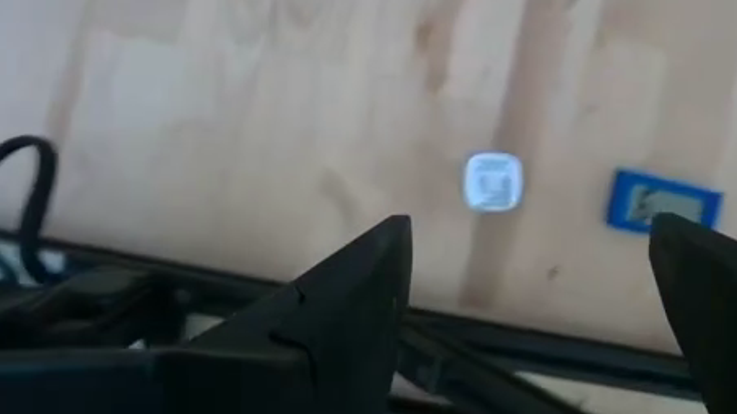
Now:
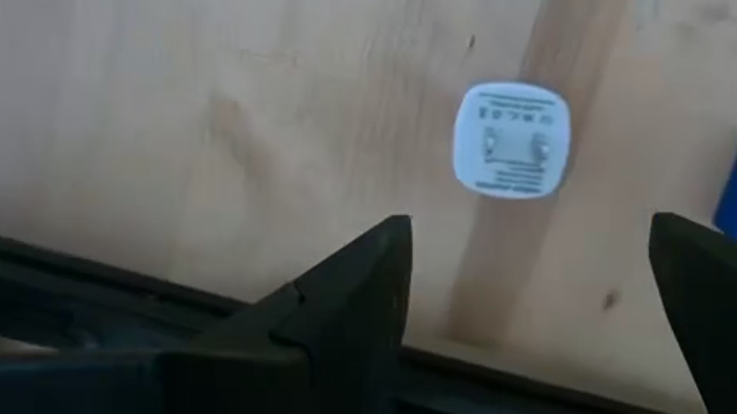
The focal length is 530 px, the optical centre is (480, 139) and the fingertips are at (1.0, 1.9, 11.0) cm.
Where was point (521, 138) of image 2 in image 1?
[498, 179]
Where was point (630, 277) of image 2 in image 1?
[565, 256]
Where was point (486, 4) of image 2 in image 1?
[471, 114]
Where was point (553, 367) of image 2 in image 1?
[525, 319]
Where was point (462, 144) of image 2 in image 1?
[469, 184]
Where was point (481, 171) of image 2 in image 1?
[479, 198]
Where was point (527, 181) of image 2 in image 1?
[503, 201]
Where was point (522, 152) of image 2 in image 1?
[499, 186]
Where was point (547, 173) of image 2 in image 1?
[512, 196]
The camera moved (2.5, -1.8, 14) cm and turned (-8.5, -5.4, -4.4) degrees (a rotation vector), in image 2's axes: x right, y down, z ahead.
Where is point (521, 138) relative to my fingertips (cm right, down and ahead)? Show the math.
Same point in image 1: (498, 179)
Lens distortion: small, but the parallax is too slight for a reliable depth
Depth ≈ 13.4 cm
Right of the camera = (x − centre x) × depth ÷ focal length = (521 − 480) × 13.4 ÷ 530 = 1.0 cm
Down from the camera = (y − centre y) × depth ÷ focal length = (138 − 139) × 13.4 ÷ 530 = 0.0 cm
From the fingertips = (right, down, depth) − fingertips = (1.0, 0.0, 13.4) − (1.0, 1.9, 11.0) = (0.0, -1.9, 2.4) cm
Would closing now pinch that exact spot? no
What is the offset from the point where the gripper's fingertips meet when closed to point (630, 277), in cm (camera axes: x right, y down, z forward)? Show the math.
Same point in image 1: (565, 256)
Lens distortion: small
With the camera's turn undone = (565, 256) rotated by (8.5, 5.4, 4.4) degrees = (608, 185)
Shift in y = 185 − 277 = -92 px
Pixels from centre = 185 − 139 = 46 px
Depth = (focal length × move down − pixels from centre × move ahead) ÷ shift = (530 × (-1.8) − 46 × 14) ÷ (-92) = (-954 − 644) ÷ (-92) = -1598 ÷ (-92) = 17.4 cm
Right of the camera = (x − centre x) × depth ÷ focal length = (630 − 480) × 17.4 ÷ 530 = 4.9 cm
Down from the camera = (y − centre y) × depth ÷ focal length = (277 − 139) × 17.4 ÷ 530 = 4.5 cm
From the fingertips = (right, down, depth) − fingertips = (4.9, 4.5, 17.4) − (1.0, 1.9, 11.0) = (3.9, 2.6, 6.4) cm
Would closing now pinch that exact spot? no
